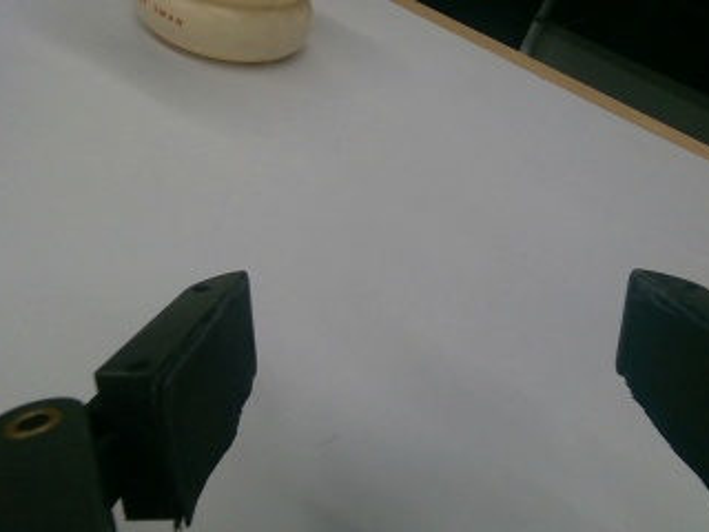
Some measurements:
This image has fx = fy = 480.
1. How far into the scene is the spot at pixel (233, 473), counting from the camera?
13.7 centimeters.
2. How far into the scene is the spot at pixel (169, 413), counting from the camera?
6.6 centimeters.
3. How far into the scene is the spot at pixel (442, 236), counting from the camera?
22.7 centimeters.
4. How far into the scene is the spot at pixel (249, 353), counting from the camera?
9.7 centimeters.
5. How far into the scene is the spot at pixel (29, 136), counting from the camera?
20.9 centimeters.
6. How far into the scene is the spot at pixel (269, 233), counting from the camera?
20.2 centimeters.
